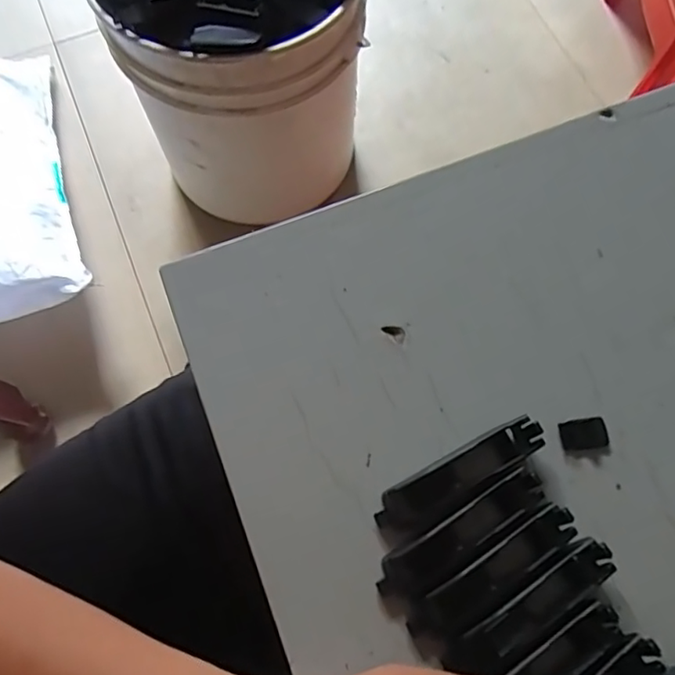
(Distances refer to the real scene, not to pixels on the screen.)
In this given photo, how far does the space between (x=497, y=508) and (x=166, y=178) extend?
0.904m

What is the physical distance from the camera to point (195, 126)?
703mm

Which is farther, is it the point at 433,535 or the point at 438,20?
the point at 438,20

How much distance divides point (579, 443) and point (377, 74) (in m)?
0.877

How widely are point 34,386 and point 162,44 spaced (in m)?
0.496

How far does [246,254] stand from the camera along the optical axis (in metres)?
0.284

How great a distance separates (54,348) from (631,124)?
762mm

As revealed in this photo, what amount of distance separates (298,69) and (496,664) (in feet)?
1.913

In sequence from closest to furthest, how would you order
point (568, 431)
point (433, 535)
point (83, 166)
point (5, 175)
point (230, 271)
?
1. point (433, 535)
2. point (568, 431)
3. point (230, 271)
4. point (5, 175)
5. point (83, 166)

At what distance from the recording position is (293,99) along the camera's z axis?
663 millimetres

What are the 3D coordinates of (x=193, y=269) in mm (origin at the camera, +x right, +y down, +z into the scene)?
(-69, -33, 287)

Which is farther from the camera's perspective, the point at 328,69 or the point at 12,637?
the point at 328,69

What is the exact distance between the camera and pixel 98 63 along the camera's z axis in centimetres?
102.6

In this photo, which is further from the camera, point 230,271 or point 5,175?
point 5,175

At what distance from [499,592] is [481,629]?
0.59 inches

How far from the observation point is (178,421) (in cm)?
36.9

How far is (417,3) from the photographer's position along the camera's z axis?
106.2 cm

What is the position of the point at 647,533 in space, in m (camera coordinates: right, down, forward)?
(0.128, 0.081, 0.247)

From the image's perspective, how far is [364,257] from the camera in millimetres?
282

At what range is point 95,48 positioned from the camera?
100.0 cm

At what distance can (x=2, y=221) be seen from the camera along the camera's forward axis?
808 mm

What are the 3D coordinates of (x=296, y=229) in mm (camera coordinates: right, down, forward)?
(-20, -53, 291)

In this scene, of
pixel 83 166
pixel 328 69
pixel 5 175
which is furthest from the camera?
pixel 83 166
